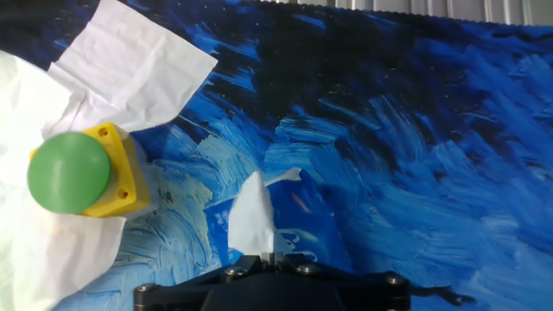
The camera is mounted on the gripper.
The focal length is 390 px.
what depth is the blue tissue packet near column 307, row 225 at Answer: approximately 312 mm
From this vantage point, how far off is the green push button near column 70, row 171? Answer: approximately 277 mm
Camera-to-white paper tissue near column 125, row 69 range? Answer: approximately 387 mm
